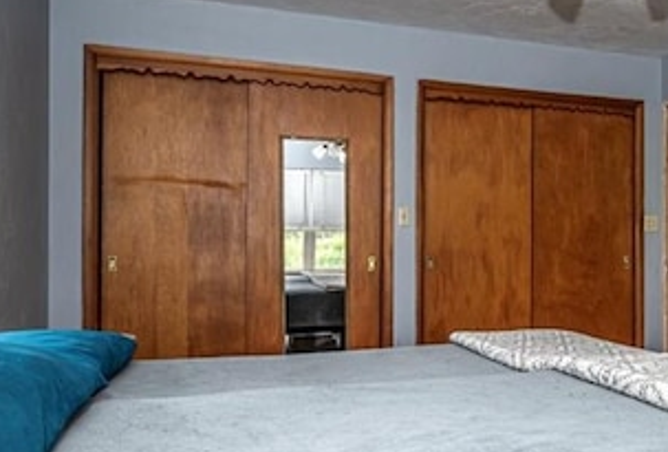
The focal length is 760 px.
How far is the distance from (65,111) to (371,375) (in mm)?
2632

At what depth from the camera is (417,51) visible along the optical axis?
14.7ft

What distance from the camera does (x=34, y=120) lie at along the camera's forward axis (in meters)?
3.67

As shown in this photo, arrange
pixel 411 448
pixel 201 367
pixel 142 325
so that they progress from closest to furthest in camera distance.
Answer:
pixel 411 448, pixel 201 367, pixel 142 325

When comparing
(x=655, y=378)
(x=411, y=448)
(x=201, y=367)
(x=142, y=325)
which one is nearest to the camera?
(x=411, y=448)

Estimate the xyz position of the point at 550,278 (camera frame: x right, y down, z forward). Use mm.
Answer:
(1380, 339, 4681)

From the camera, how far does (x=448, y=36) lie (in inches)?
178

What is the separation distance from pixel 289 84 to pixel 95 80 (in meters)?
0.99

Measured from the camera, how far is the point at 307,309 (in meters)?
4.44

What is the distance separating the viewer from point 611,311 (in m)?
4.75

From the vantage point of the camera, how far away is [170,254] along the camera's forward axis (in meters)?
4.27

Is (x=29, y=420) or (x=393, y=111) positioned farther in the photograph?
(x=393, y=111)

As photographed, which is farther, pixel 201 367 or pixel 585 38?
pixel 585 38

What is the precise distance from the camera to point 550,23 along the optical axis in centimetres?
421

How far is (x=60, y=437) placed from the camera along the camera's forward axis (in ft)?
4.93

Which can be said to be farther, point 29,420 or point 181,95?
point 181,95

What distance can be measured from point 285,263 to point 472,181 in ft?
4.04

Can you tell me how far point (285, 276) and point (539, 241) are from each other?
160 cm

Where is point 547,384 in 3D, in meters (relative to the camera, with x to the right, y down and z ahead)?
(0.53, 0.39, 1.81)

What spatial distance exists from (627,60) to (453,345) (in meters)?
3.06

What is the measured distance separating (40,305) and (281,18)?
190 cm

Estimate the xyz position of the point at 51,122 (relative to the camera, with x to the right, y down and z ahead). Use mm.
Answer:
(-1364, -520, 4045)

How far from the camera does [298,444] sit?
1.38 metres
